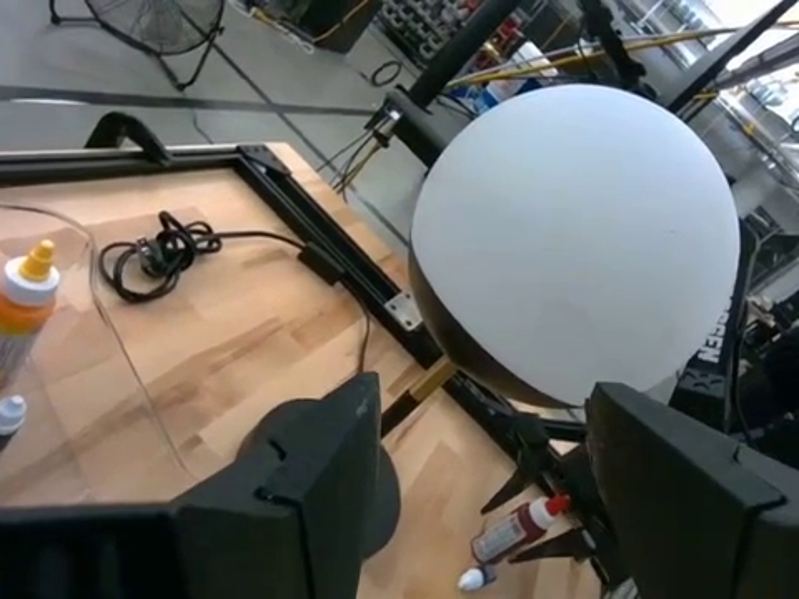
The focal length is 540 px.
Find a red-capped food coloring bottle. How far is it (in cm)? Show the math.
Pixel: (523, 526)
Opposite edges: (474, 558), (566, 497)
Size in pixels = √((566 − 474)² + (558 − 497)²) = 110 px
Physical size ≈ 11.3 cm
Distance from the camera = focal length × physical size ÷ size in pixels = 540 × 11.3 ÷ 110 = 55.5 cm
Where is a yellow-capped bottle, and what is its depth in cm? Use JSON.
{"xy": [15, 305], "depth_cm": 30.8}
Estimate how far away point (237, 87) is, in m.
2.855
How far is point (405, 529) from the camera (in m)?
0.513
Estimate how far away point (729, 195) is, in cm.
31.1
